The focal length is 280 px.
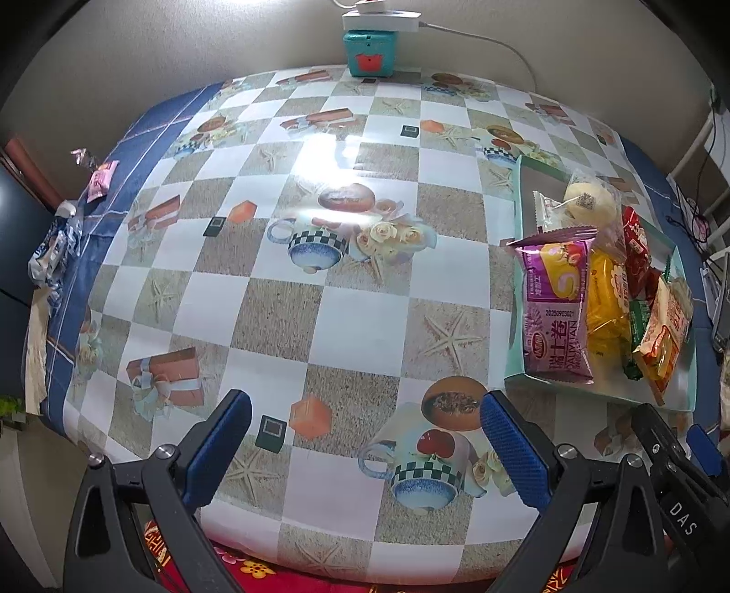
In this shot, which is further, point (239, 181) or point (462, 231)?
point (239, 181)

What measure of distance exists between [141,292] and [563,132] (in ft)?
1.993

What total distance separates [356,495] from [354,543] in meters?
0.040

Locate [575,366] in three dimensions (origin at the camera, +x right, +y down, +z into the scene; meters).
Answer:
(0.137, 0.034, 0.141)

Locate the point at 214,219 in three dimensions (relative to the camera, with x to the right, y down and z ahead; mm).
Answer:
(-151, -95, 243)

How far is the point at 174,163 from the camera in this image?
0.939 feet

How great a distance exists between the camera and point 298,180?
0.253m

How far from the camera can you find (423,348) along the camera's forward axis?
195 mm

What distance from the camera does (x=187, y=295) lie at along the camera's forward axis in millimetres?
216

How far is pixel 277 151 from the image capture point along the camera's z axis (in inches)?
10.69

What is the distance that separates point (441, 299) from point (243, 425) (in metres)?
0.161

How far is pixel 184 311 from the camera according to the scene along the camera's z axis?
8.31 inches

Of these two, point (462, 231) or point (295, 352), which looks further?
point (462, 231)

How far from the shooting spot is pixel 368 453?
171mm

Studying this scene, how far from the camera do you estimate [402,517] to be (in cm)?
15.3

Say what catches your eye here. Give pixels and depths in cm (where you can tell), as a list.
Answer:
- worktop (346, 320): 20.4 cm
- tray (516, 292)

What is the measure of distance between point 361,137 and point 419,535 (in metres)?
0.377

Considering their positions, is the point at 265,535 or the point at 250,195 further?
the point at 250,195
